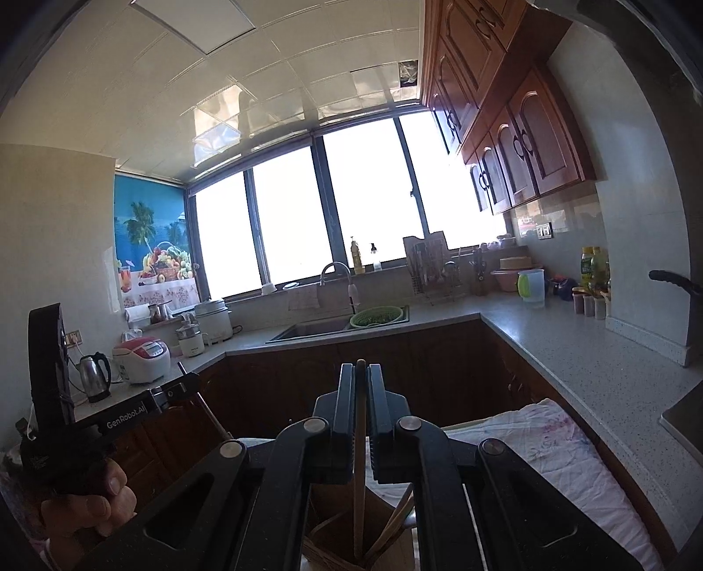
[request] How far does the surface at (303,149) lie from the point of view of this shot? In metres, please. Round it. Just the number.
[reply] 1.9
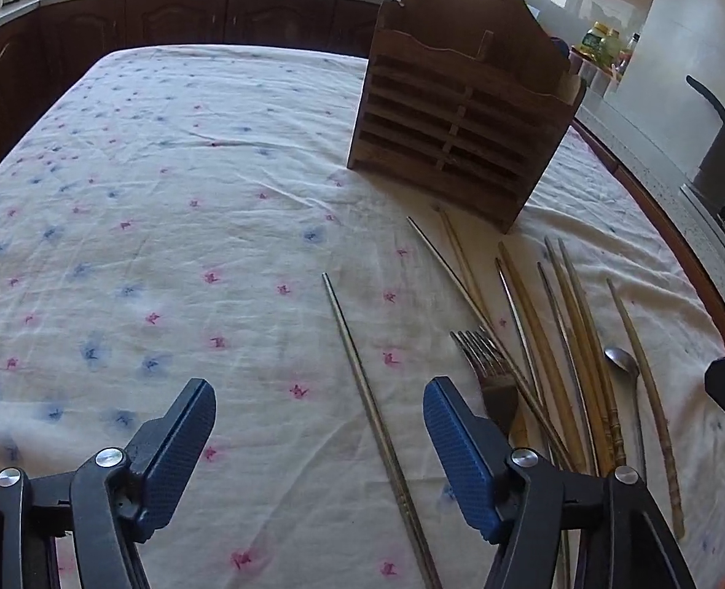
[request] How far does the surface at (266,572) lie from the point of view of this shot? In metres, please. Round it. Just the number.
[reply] 0.1
